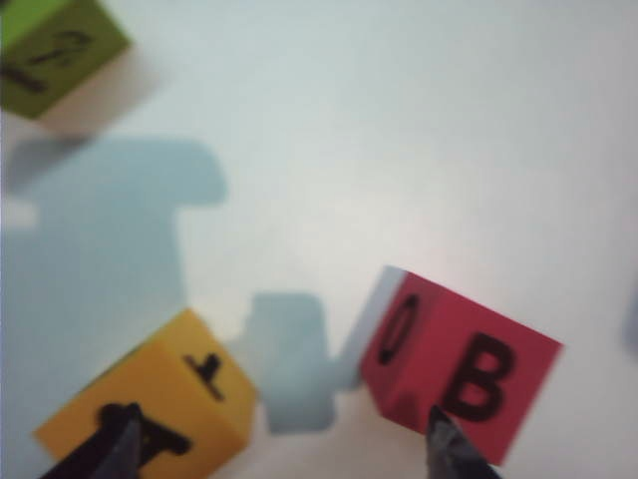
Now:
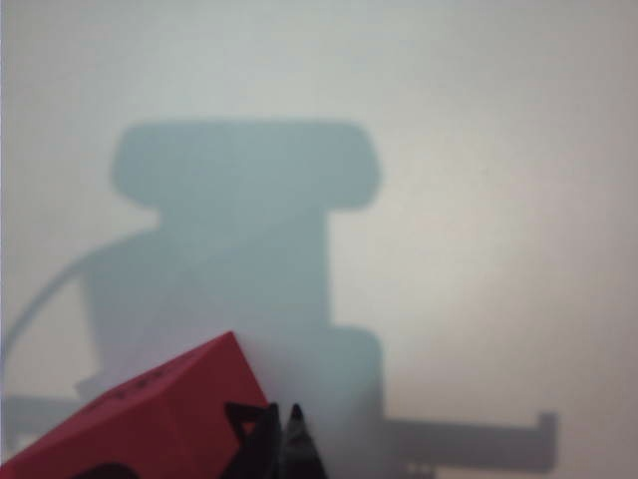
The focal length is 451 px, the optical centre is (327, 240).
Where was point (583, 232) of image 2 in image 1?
[579, 162]
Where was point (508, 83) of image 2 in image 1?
[550, 60]
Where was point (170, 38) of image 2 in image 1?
out of view
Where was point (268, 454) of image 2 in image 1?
on the gripper
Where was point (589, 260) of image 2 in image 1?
[580, 181]
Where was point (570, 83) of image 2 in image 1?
[584, 68]
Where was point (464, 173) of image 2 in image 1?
[516, 112]
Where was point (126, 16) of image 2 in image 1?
out of view
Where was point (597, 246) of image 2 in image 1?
[586, 172]
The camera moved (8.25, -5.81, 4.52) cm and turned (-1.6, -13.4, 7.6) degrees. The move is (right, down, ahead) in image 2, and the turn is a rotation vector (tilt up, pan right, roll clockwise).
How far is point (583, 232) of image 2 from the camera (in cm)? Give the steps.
Same point in image 1: (579, 162)
Lens distortion: small
Corrected for the turn = (579, 162) rotated by (1.6, 13.4, -7.6) degrees = (727, 87)
Shift in y = 87 - 232 = -145 px
Pixels from centre = 87 - 240 = -153 px
Depth = (focal length × move down - pixels from centre × move ahead) / shift = (451 × (-5.81) - (-153) × 4.52) / (-145) = (-2620.31 - (-691.56)) / (-145) = -1928.75 / (-145) = 13.3 cm
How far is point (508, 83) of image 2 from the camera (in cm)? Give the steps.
Same point in image 1: (550, 60)
Lens distortion: small
Corrected for the turn = (550, 60) rotated by (1.6, 13.4, -7.6) degrees = (672, -25)
Shift in x = 672 - 508 = 164 px
Pixels from centre = 672 - 327 = 345 px
Depth = (focal length × move right - pixels from centre × move ahead) / shift = (451 × 8.25 - 345 × 4.52) / 164 = (3720.75 - 1559.4) / 164 = 2161.35 / 164 = 13.2 cm
